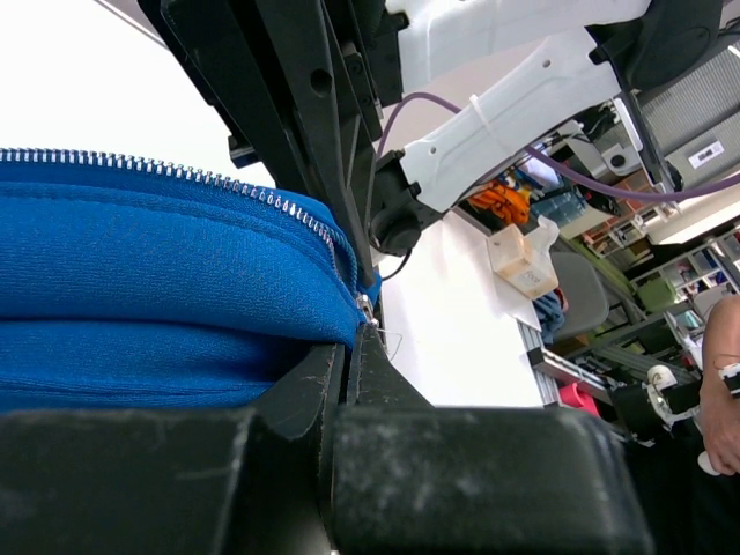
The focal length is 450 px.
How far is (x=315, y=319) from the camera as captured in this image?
0.121 metres

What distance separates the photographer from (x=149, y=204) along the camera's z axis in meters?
0.109

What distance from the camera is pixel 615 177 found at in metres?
0.834

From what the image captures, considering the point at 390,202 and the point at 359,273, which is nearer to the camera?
the point at 359,273

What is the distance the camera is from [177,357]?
0.111 metres

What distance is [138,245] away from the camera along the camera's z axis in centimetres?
10.6

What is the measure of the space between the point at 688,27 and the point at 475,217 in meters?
0.680

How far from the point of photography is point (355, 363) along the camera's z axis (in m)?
0.107

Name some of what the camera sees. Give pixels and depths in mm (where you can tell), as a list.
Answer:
- blue fabric [152, 266]: 107 mm
- zipper teeth [235, 186]

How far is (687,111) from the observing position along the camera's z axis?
4352 millimetres

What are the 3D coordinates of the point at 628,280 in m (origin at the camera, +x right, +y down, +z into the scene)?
(3.019, 0.028, 5.350)

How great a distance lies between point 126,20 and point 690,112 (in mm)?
5246

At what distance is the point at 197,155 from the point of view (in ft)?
1.638

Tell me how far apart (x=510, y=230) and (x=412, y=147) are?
0.549 metres

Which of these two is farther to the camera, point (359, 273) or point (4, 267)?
point (359, 273)

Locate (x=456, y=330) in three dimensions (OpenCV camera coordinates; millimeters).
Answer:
(126, 80, 698)

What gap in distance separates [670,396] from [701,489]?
177 mm

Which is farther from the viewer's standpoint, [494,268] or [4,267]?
[494,268]
